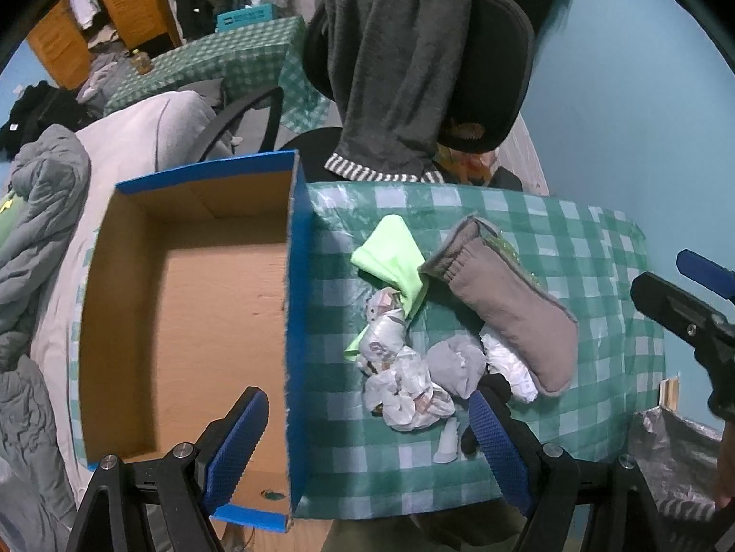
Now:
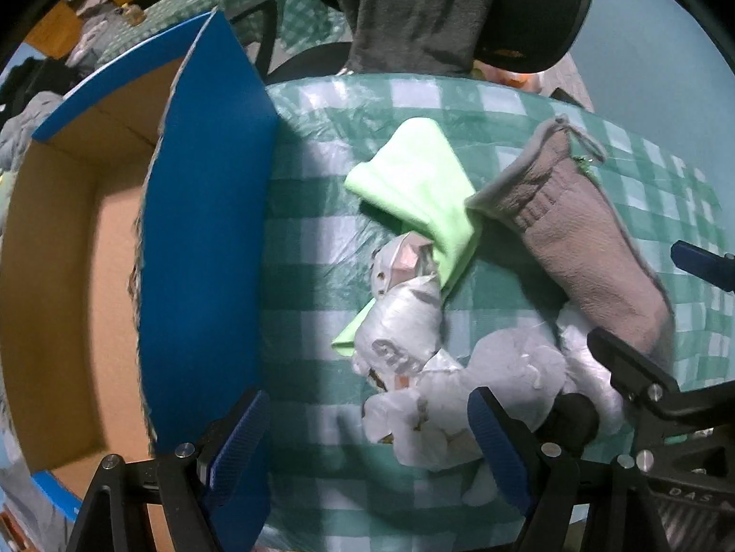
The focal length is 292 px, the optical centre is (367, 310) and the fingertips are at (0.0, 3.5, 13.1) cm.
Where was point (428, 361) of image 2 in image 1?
[399, 352]
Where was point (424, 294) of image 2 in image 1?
[395, 318]
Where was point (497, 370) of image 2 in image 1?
[440, 360]
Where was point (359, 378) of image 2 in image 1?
[361, 371]
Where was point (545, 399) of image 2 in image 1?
[472, 375]
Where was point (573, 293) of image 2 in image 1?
[480, 314]
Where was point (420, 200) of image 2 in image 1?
[392, 268]
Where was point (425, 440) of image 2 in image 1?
[401, 402]
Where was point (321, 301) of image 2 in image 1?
[336, 328]
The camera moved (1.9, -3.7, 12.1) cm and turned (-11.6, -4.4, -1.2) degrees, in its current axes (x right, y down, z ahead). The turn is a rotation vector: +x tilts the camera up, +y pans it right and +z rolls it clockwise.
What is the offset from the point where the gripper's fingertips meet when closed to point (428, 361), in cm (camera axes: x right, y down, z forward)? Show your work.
Same point in image 1: (399, 352)
Lens distortion: small
Without the rotation = (399, 352) rotated by (11.6, 4.4, 1.2) degrees = (421, 294)
Disparity in y = 294 - 361 = -67 px
Pixels from centre = 294 - 310 = -16 px
Depth = (focal length * move down - pixels from centre * move ahead) / disparity = (292 * (-3.7) - (-16) * 12.1) / (-67) = (-1080.4 - (-193.6)) / (-67) = -886.8 / (-67) = 13.2 cm
Right of the camera = (x - centre x) * depth / focal length = (428 - 367) * 13.2 / 292 = 2.8 cm
Down from the camera = (y - centre y) * depth / focal length = (361 - 310) * 13.2 / 292 = 2.3 cm
Offset = (right, down, depth) - fingertips = (2.8, 2.3, 13.2) - (0.0, 3.5, 13.1) = (2.8, -1.2, 0.1) cm
Between the fingers? maybe
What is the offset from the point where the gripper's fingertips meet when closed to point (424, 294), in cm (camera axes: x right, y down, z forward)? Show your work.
Same point in image 1: (395, 318)
Lens distortion: small
Without the rotation = (395, 318) rotated by (11.6, 4.4, 1.2) degrees = (419, 259)
Disparity in y = 259 - 294 = -35 px
Pixels from centre = 259 - 310 = -51 px
Depth = (focal length * move down - pixels from centre * move ahead) / disparity = (292 * (-3.7) - (-51) * 12.1) / (-35) = (-1080.4 - (-617.1)) / (-35) = -463.3 / (-35) = 13.2 cm
Right of the camera = (x - centre x) * depth / focal length = (424 - 367) * 13.2 / 292 = 2.6 cm
Down from the camera = (y - centre y) * depth / focal length = (294 - 310) * 13.2 / 292 = -0.7 cm
Offset = (right, down, depth) - fingertips = (2.6, -0.7, 13.2) - (0.0, 3.5, 13.1) = (2.6, -4.2, 0.1) cm
Between the fingers? no
